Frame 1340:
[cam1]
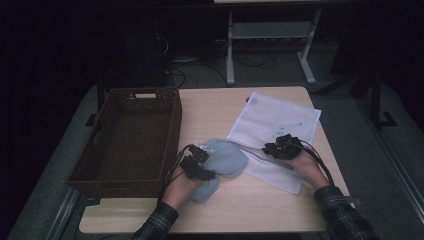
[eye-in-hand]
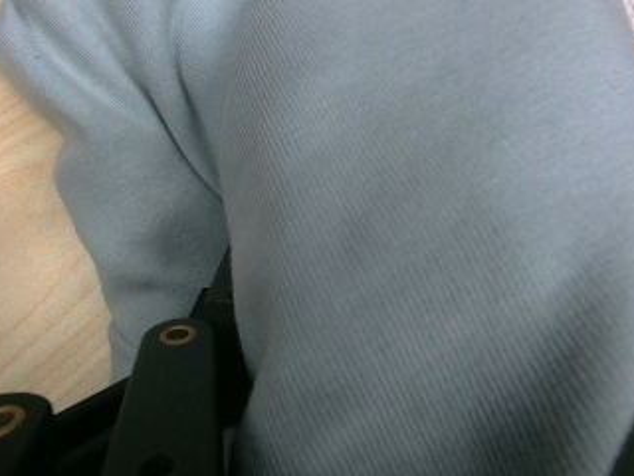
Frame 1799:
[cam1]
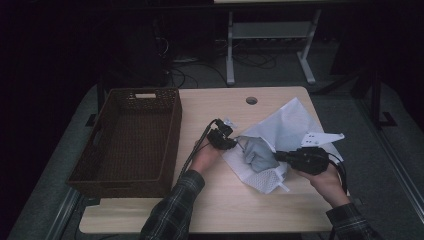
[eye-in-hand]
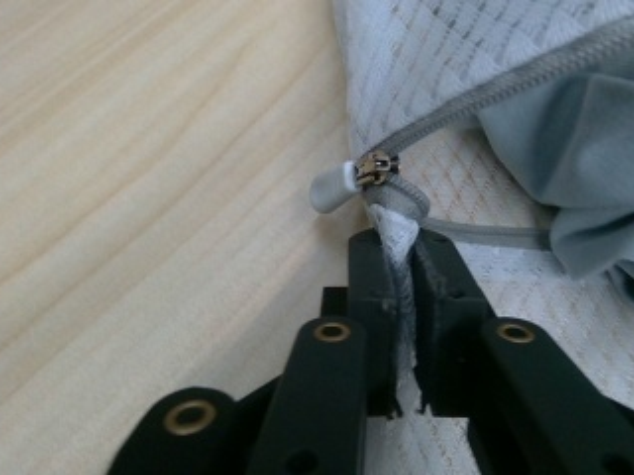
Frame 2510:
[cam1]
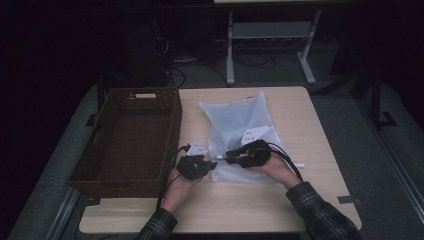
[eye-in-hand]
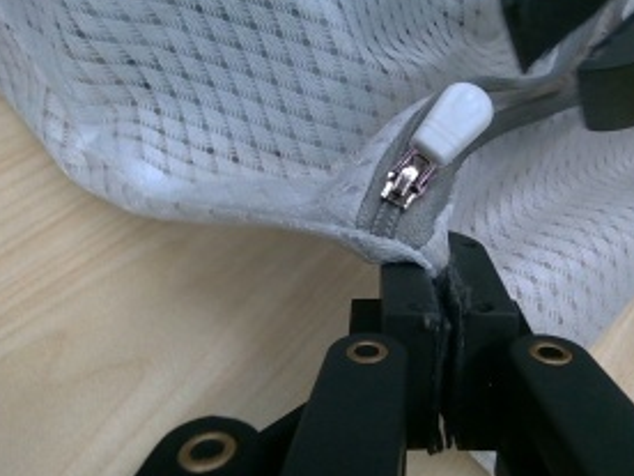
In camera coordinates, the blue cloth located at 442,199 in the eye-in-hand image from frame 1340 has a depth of 6.5 cm.
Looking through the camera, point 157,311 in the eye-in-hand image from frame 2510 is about 14.5 cm away.
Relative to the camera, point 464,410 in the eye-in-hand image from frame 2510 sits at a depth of 7.5 cm.
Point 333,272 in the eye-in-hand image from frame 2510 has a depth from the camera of 15.1 cm.
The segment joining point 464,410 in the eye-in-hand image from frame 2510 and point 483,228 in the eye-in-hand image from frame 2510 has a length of 8.3 cm.
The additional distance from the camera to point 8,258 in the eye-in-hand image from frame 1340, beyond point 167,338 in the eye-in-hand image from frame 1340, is 3.1 cm.
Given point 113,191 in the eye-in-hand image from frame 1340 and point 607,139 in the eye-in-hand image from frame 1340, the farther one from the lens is point 113,191 in the eye-in-hand image from frame 1340.
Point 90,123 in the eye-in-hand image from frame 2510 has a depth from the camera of 15.9 cm.
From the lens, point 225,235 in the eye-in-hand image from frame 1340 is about 10.6 cm away.
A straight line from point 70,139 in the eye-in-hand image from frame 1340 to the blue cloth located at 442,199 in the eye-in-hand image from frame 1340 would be 8.8 cm long.
